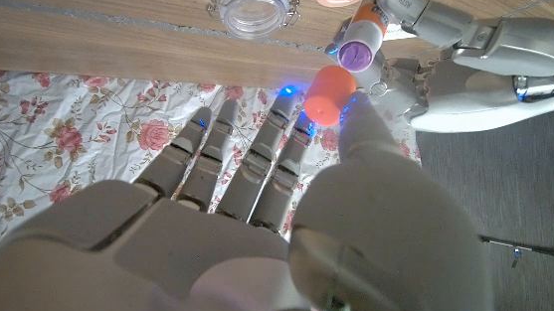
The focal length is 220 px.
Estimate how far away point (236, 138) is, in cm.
68.6
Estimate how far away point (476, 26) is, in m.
0.141
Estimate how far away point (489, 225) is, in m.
1.470
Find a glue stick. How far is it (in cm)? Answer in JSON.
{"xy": [367, 29], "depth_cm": 15.5}
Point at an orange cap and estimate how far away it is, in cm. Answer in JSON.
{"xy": [326, 94], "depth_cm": 12.4}
